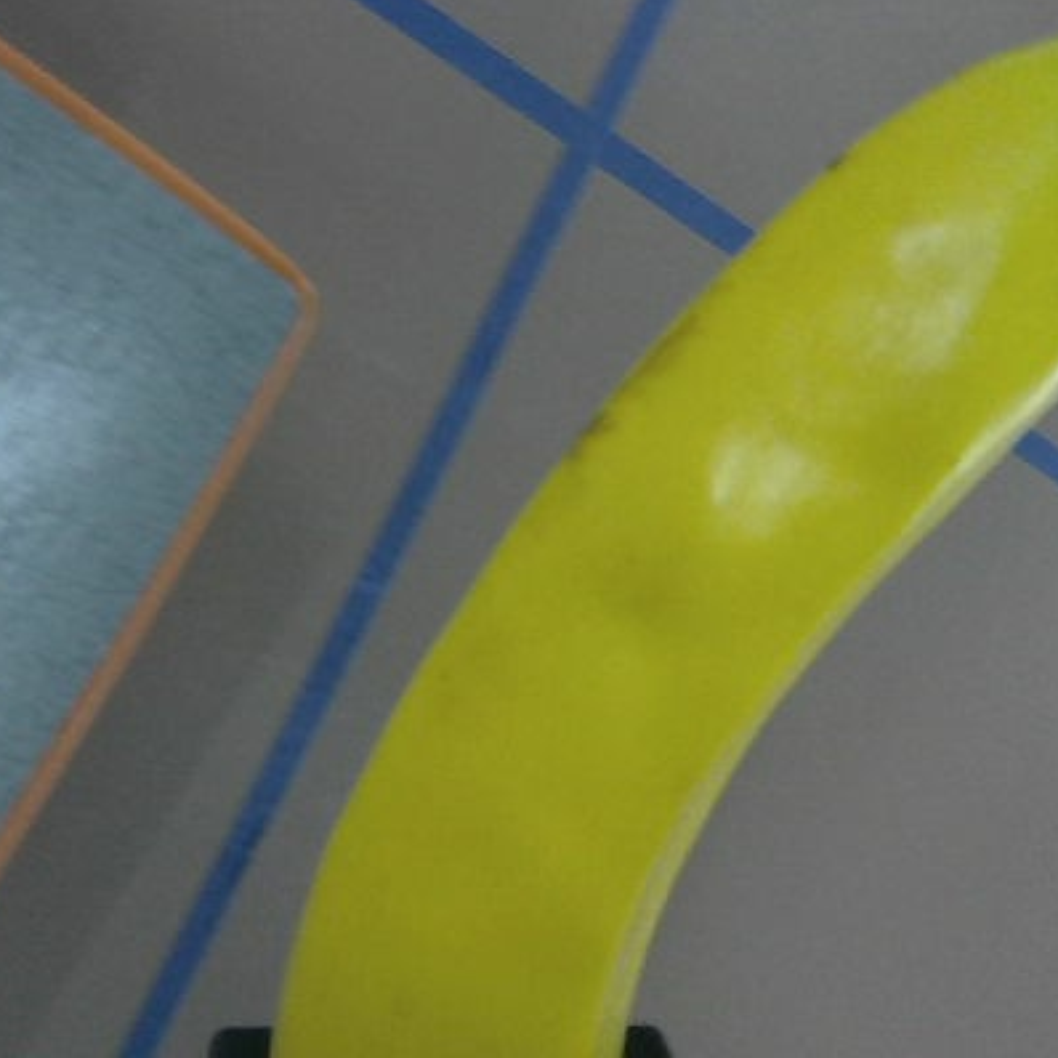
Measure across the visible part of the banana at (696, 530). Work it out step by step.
Actual span ≈ 3.0 cm
Edge pixels: (575, 447), (834, 625)
Span in the image = sqrt((834 - 575)^2 + (625 - 447)^2) = 314 px
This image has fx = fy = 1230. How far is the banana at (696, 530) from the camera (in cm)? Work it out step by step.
Depth = focal length * actual span / span in the image = 1230 * 3.0 / 314 = 11.8 cm
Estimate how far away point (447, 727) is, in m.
0.12
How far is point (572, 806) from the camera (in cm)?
11.8
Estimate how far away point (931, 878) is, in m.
0.44
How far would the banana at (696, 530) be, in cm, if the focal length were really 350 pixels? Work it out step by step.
Depth = focal length * actual span / span in the image = 350 * 3.0 / 314 = 3.3 cm
